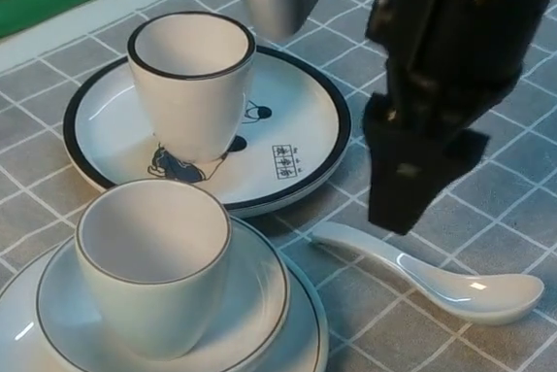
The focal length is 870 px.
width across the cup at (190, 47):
68 millimeters.
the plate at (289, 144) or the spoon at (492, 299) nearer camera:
The spoon.
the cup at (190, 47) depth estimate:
552 millimeters.
